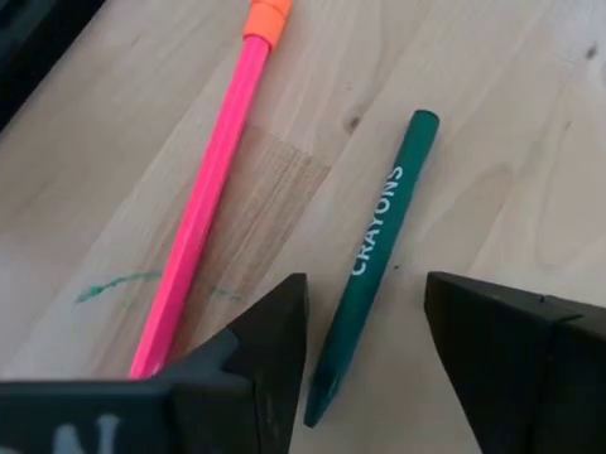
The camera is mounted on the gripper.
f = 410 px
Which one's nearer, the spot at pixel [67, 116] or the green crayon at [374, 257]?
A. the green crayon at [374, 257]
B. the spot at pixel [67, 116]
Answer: A
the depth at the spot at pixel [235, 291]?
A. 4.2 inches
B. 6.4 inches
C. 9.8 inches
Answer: A
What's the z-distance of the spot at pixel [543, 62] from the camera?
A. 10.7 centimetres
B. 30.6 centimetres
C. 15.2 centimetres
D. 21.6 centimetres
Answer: A
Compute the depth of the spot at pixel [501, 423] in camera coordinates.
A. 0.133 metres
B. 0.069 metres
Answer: B
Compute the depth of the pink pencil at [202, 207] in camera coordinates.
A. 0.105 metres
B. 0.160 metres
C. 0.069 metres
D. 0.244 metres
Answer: A
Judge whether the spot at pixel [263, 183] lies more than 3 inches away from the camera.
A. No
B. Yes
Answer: B
